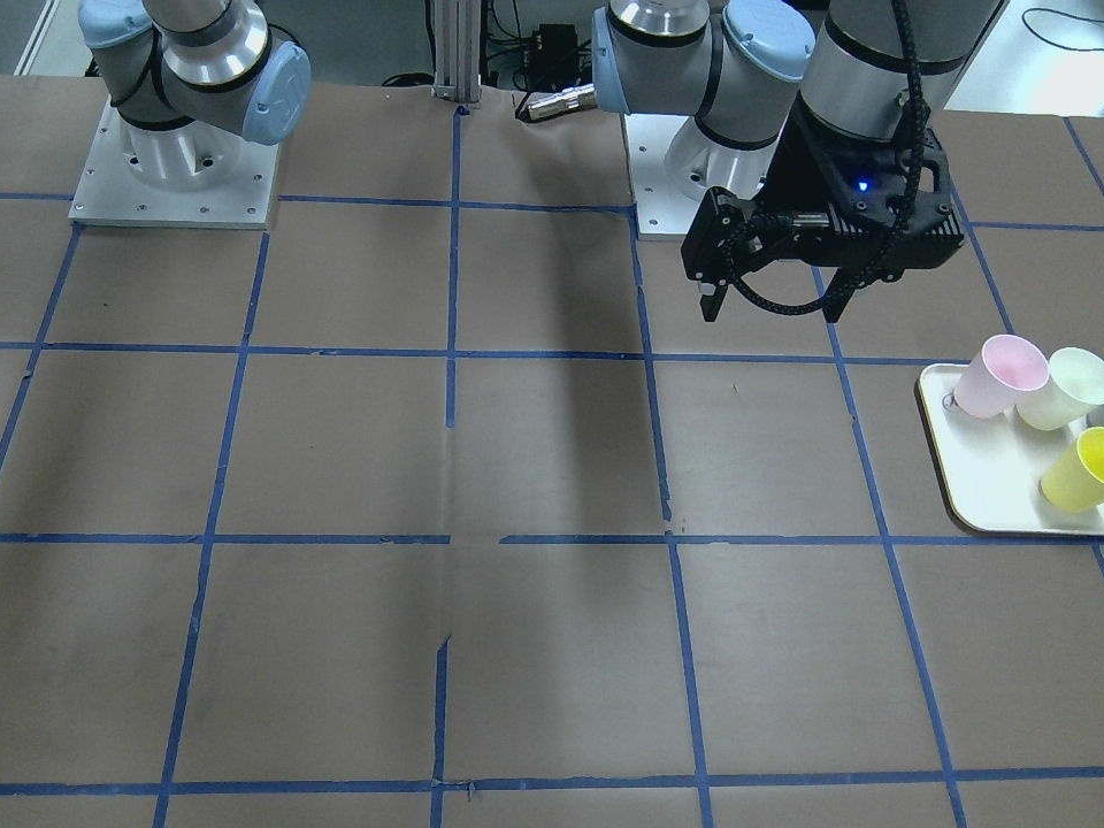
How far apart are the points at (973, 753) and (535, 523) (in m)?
0.476
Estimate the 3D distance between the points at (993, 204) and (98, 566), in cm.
124.5
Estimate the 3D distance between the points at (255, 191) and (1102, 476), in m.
1.058
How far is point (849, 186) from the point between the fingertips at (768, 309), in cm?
17.7
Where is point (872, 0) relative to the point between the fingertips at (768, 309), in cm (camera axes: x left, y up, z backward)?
1.5, 12.3, 20.4
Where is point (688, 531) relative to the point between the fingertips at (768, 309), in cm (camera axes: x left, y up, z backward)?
0.1, -20.3, -26.9
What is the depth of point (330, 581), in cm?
82.6
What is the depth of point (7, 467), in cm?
86.8
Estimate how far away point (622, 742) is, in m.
0.759
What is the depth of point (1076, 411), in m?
0.902
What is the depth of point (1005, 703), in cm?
79.7
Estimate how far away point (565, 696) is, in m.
0.774
